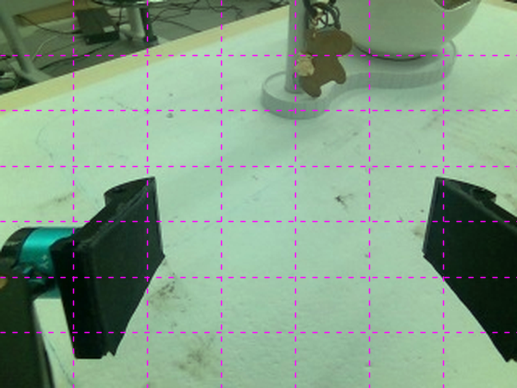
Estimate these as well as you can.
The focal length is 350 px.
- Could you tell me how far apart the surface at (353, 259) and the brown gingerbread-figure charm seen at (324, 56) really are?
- 14.6 cm
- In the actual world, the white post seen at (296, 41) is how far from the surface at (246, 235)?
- 15.8 cm
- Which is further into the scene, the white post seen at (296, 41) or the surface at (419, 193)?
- The white post seen at (296, 41)
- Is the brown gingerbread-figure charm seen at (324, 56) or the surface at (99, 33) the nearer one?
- The brown gingerbread-figure charm seen at (324, 56)
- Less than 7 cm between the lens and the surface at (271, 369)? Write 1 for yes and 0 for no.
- 0
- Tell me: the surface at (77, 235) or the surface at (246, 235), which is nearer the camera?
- The surface at (77, 235)
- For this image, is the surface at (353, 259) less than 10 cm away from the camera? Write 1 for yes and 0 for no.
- 0
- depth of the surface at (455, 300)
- 17.7 cm
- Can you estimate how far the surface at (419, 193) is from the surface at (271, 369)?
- 15.0 cm
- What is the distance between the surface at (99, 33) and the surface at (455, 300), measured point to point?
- 210.7 cm
